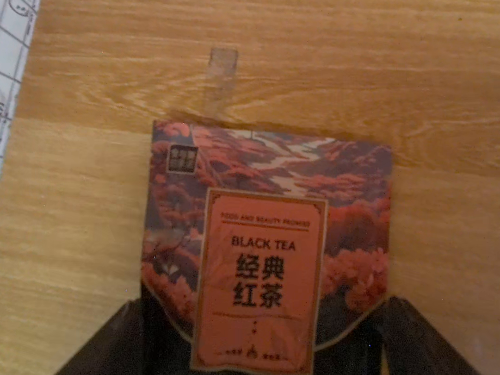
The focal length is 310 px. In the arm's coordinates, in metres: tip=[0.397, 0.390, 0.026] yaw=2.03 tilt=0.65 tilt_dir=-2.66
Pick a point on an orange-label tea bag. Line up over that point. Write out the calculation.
Orange-label tea bag: pixel (264, 232)
Spot straight below the gripper: (266, 321)
Error right in the picture ≈ -0.001 m
Error up in the picture ≈ 0.025 m
Picture right, in the arm's axes = (cos(yaw), sin(yaw)) = (cos(2.03), sin(2.03)) = (-0.443, 0.896)
Picture up, in the arm's axes = (-sin(yaw), cos(yaw)) = (-0.896, -0.443)
Move = error right × picture right + error up × picture up = -0.001 × (-0.443, 0.896) + 0.025 × (-0.896, -0.443) = (-0.022, -0.012) m
Goal = tip + move = (0.397, 0.390) + (-0.022, -0.012) = (0.375, 0.378) m
Distance to move = √((-0.022)² + (-0.012)²) = 0.025 m
Lined up already (within 0.02 m)? 0.025 ≥ 0.02, so no
